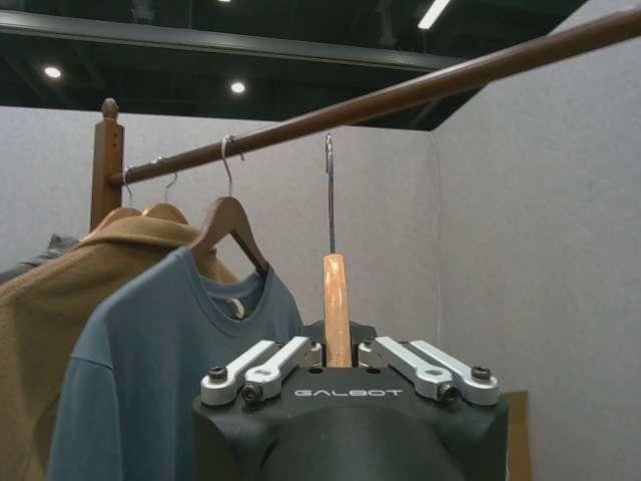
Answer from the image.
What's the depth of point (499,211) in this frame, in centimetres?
186.7 cm

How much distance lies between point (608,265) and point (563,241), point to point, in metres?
0.203 m

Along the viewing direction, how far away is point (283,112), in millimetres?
5487 mm

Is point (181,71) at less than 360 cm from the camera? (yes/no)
no

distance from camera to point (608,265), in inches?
52.3 in

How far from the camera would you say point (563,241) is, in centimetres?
151.0 cm

